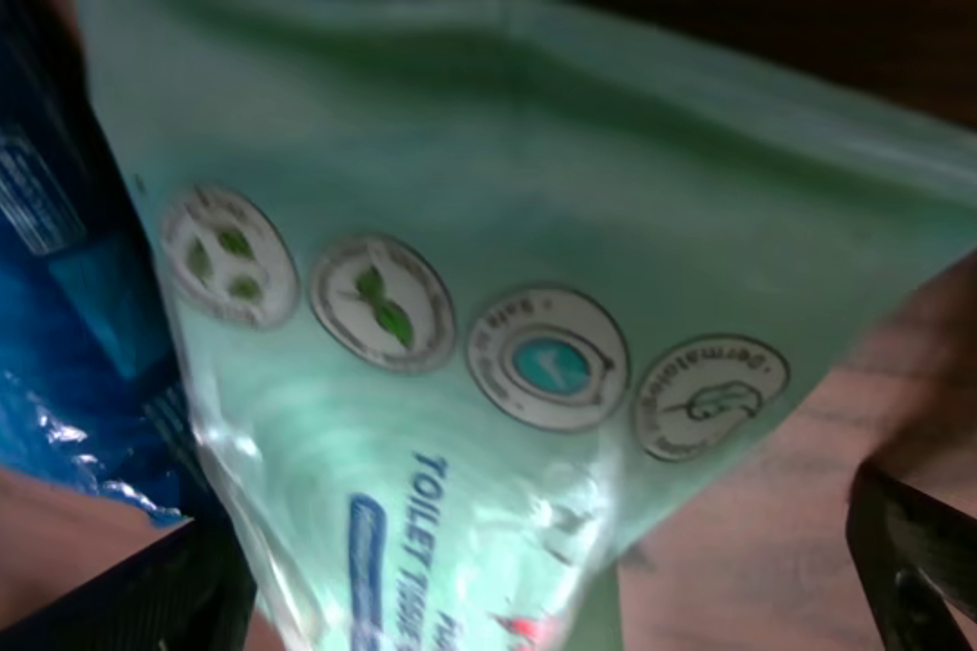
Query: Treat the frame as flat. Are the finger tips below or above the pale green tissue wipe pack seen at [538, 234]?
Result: below
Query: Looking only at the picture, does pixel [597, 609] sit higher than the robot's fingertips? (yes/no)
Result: no
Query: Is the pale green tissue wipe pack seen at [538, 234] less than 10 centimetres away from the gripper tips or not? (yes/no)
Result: yes
